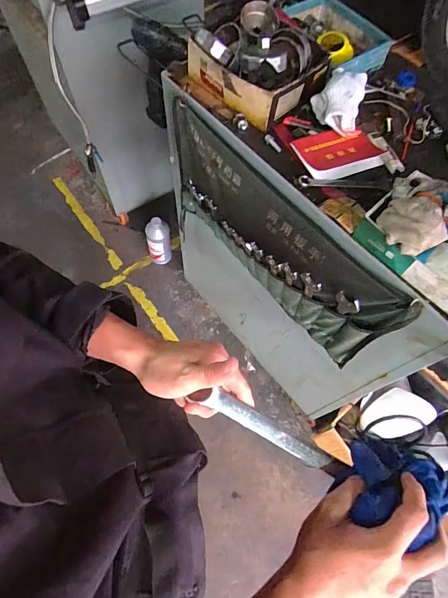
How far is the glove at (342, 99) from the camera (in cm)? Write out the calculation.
Opposite edges: (358, 73), (342, 136)
Actual size parallel to the image plane ≈ 11.5 cm
Apparent size = √((358 − 342)² + (136 − 73)²) = 65 px
Focal length ≈ 360 px
Depth = focal length × actual size / apparent size = 360 × 11.5 / 65 = 63.7 cm
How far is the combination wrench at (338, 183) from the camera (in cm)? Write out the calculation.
Opposite edges: (297, 181), (391, 184)
Actual size parallel to the image plane ≈ 15.8 cm
Apparent size = √((391 − 297)² + (184 − 181)²) = 94 px
Depth = focal length × actual size / apparent size = 360 × 15.8 / 94 = 60.5 cm
